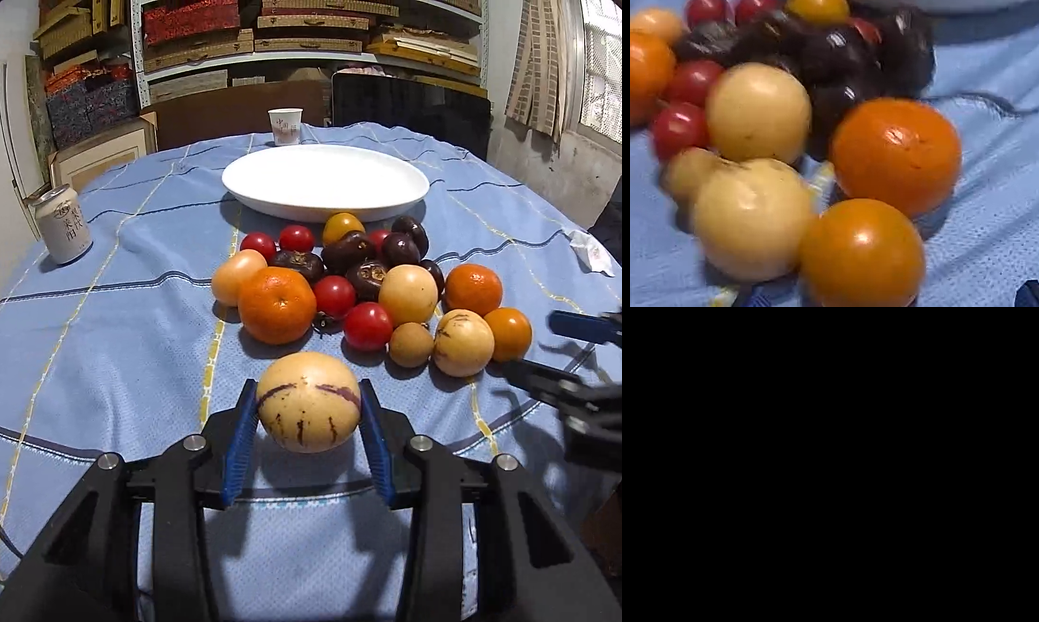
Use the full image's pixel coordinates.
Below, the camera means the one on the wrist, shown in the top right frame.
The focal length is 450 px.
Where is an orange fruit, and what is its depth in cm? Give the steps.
Pixel: (862, 260)
Opposite edges: (799, 262), (925, 262)
Apparent size = 925 − 799 = 126 px
True size ≈ 3.7 cm
Depth = focal length × true size ÷ apparent size = 450 × 3.7 ÷ 126 = 13.2 cm
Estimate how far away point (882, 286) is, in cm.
12.4
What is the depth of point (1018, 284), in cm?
14.6
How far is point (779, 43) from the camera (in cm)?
20.2
